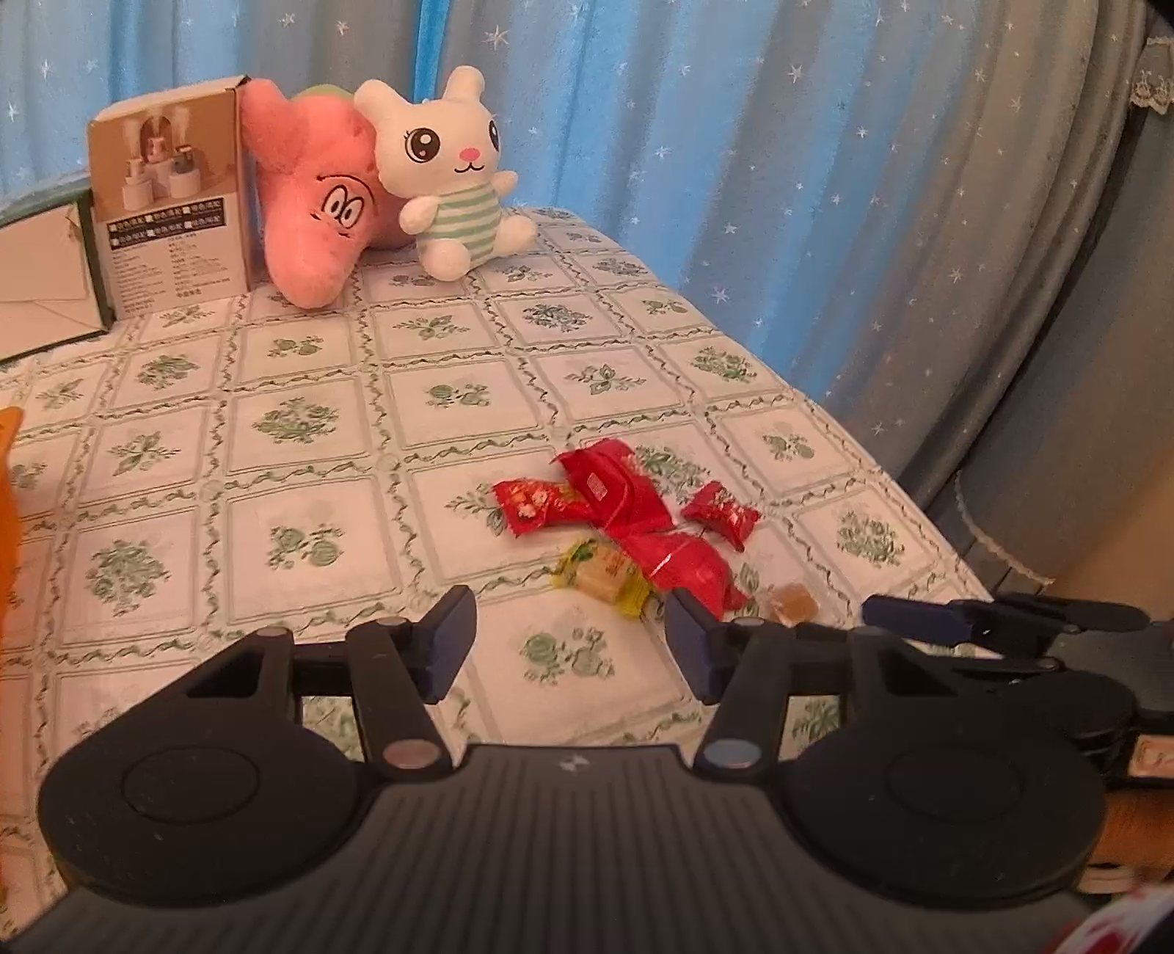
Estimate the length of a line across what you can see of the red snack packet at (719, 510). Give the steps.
Physical span ≈ 3.6 cm
Opposite edges: (694, 495), (751, 530)
Span in pixels = √((751 − 694)² + (530 − 495)²) = 67 px
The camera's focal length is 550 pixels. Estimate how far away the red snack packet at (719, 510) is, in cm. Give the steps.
Distance = focal length × physical span ÷ span in pixels = 550 × 3.6 ÷ 67 = 29.6 cm
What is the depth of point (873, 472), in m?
0.350
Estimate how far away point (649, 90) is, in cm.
59.7
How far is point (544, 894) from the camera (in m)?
0.040
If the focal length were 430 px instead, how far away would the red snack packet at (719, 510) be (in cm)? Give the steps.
Distance = focal length × physical span ÷ span in pixels = 430 × 3.6 ÷ 67 = 23.1 cm
